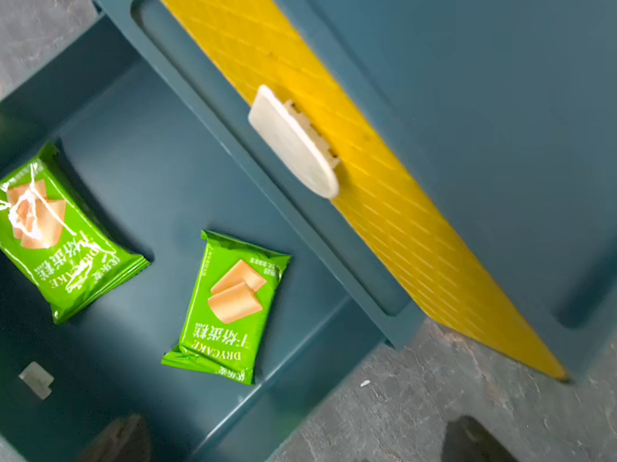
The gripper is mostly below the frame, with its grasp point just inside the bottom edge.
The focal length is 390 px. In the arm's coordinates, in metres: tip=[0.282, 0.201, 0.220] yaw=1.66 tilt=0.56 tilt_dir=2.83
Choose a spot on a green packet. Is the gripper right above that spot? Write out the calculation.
Green packet: at (30, 216)
Spot straight below the gripper: (244, 322)
Offset right in the picture ≈ -0.108 m
Offset up in the picture ≈ 0.053 m
Picture right, in the arm's axes = (cos(yaw), sin(yaw)) = (cos(1.66), sin(1.66)) = (-0.089, 0.996)
Picture up, in the arm's axes = (-sin(yaw), cos(yaw)) = (-0.996, -0.089)
Move = offset right × picture right + offset up × picture up = -0.108 × (-0.089, 0.996) + 0.053 × (-0.996, -0.089) = (-0.043, -0.112) m
Target = tip + move = (0.282, 0.201) + (-0.043, -0.112) = (0.239, 0.089) m
Length of the move = √((-0.043)² + (-0.112)²) = 0.120 m
Lined up (within 0.02 m)? 0.120 ≥ 0.02, so no
